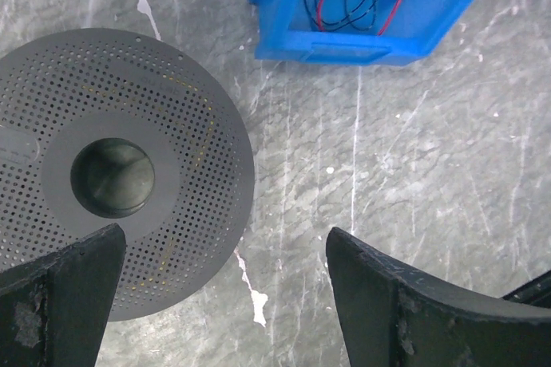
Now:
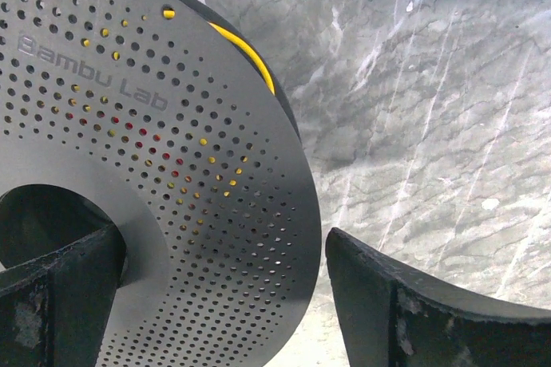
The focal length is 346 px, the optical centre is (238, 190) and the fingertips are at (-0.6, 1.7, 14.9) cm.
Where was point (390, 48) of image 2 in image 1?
[263, 94]
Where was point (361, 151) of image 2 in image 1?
[260, 146]
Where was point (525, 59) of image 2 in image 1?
[320, 98]
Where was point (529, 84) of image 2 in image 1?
[326, 108]
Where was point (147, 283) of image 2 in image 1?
[165, 194]
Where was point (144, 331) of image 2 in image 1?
[163, 231]
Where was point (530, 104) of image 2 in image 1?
[329, 117]
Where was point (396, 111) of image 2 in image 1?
[272, 123]
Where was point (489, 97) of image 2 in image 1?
[311, 115]
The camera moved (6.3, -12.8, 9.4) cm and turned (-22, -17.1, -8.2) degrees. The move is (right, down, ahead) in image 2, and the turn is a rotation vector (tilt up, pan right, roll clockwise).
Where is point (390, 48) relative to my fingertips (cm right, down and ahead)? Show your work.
In image 1: (263, 94)
Lens distortion: small
Without the rotation = (263, 94) rotated by (22, 17.1, 8.2) degrees = (422, -78)
Parallax in y = -78 - 48 = -126 px
Pixels from centre = -78 - 190 = -268 px
Depth = (focal length * move down - pixels from centre * move ahead) / parallax = (346 * (-12.8) - (-268) * 9.4) / (-126) = (-4428.8 - (-2519.2)) / (-126) = -1909.6 / (-126) = 15.2 cm
Right of the camera = (x - centre x) * depth / focal length = (390 - 238) * 15.2 / 346 = 6.7 cm
Down from the camera = (y - centre y) * depth / focal length = (48 - 190) * 15.2 / 346 = -6.2 cm
From the fingertips = (right, down, depth) - fingertips = (6.7, -6.2, 15.2) - (-0.6, 1.7, 14.9) = (7.3, -7.9, 0.3) cm
Between the fingers? no
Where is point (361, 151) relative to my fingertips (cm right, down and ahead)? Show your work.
In image 1: (260, 146)
Lens distortion: small
Without the rotation = (260, 146) rotated by (22, 17.1, 8.2) degrees = (400, -1)
Parallax in y = -1 - 151 = -152 px
Pixels from centre = -1 - 190 = -191 px
Depth = (focal length * move down - pixels from centre * move ahead) / parallax = (346 * (-12.8) - (-191) * 9.4) / (-152) = (-4428.8 - (-1795.4)) / (-152) = -2633.4 / (-152) = 17.3 cm
Right of the camera = (x - centre x) * depth / focal length = (361 - 238) * 17.3 / 346 = 6.2 cm
Down from the camera = (y - centre y) * depth / focal length = (151 - 190) * 17.3 / 346 = -2.0 cm
From the fingertips = (right, down, depth) - fingertips = (6.2, -2.0, 17.3) - (-0.6, 1.7, 14.9) = (6.8, -3.7, 2.4) cm
Between the fingers? no
